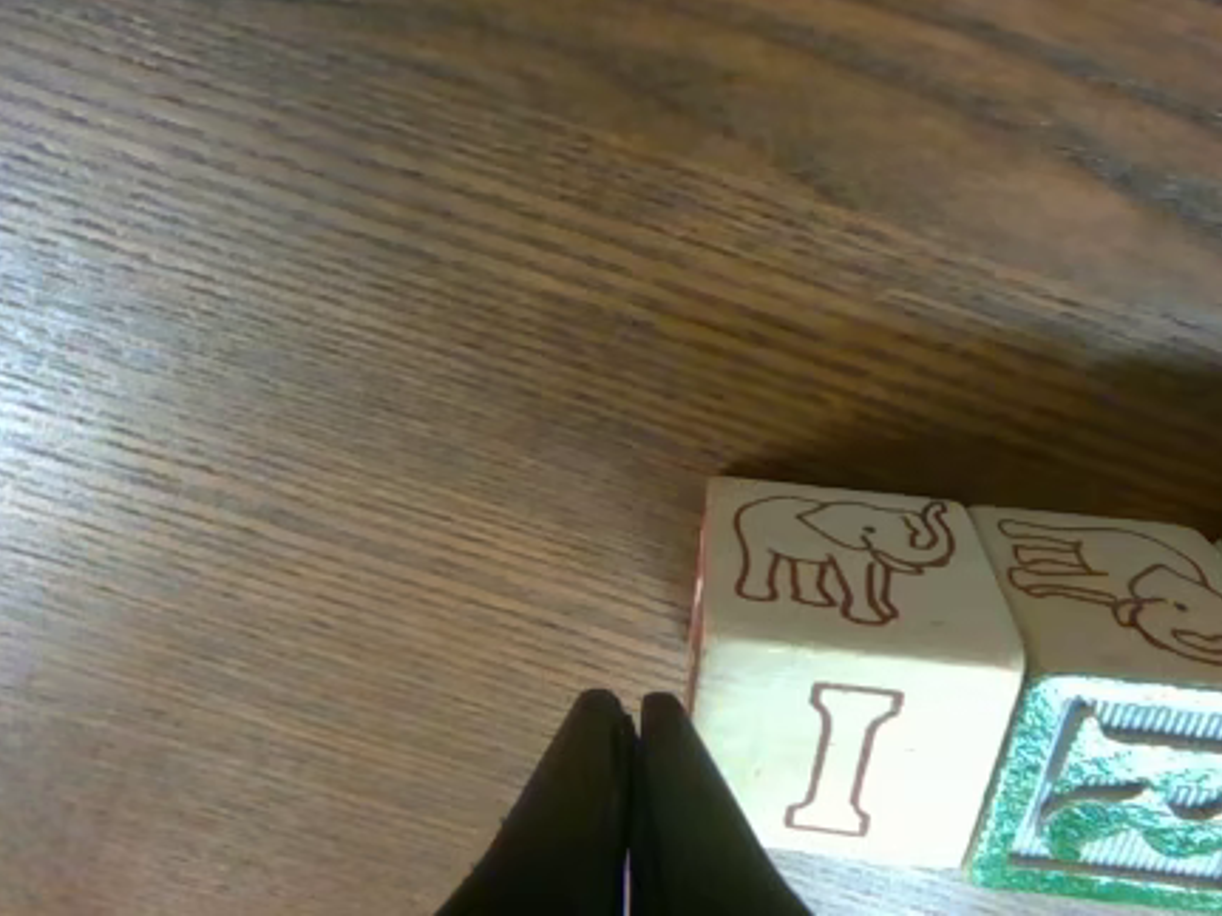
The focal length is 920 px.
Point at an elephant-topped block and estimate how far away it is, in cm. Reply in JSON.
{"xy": [854, 687], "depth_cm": 8.6}
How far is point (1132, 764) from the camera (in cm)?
8.6
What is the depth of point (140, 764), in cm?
14.5
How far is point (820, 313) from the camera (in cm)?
10.4
